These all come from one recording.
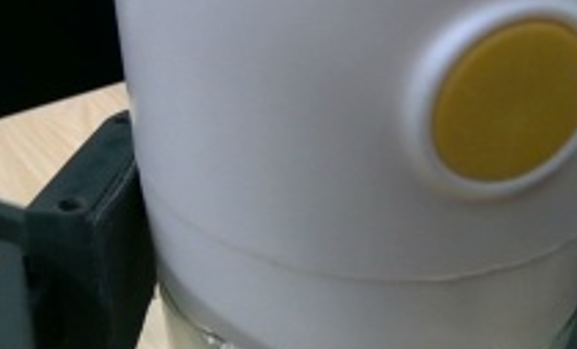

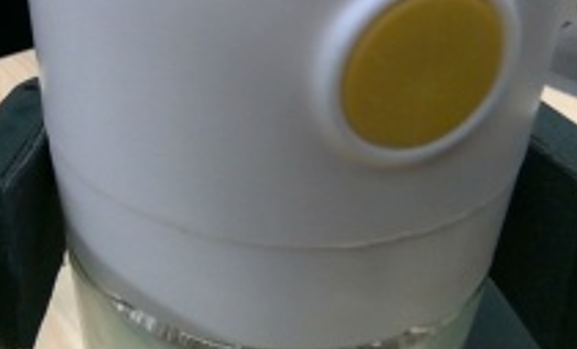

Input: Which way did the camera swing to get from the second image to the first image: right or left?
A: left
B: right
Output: A: left
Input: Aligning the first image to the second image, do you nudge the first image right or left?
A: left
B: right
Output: A: left
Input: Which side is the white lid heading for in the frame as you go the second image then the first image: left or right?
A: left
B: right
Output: B: right
